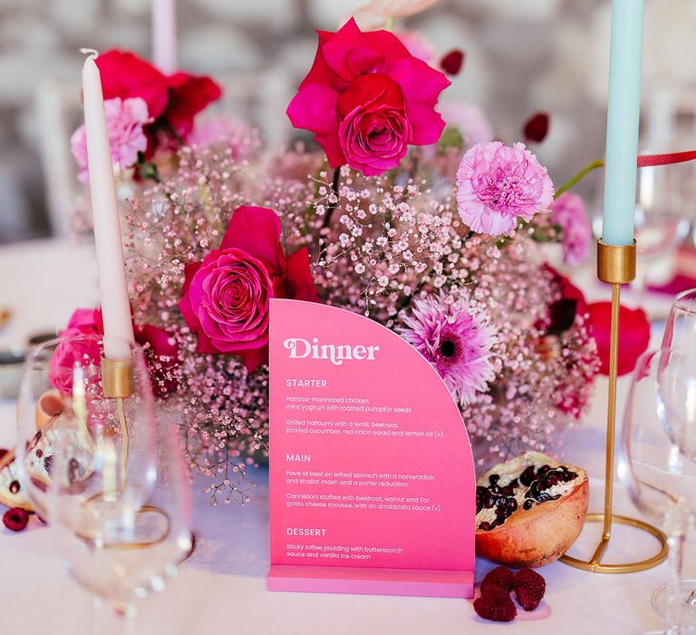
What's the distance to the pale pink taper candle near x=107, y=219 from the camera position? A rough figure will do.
940 mm

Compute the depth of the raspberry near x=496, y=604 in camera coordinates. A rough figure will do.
903 mm

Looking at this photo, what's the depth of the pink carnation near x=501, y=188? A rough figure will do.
965 mm

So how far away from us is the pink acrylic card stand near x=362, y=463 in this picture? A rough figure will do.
946 mm

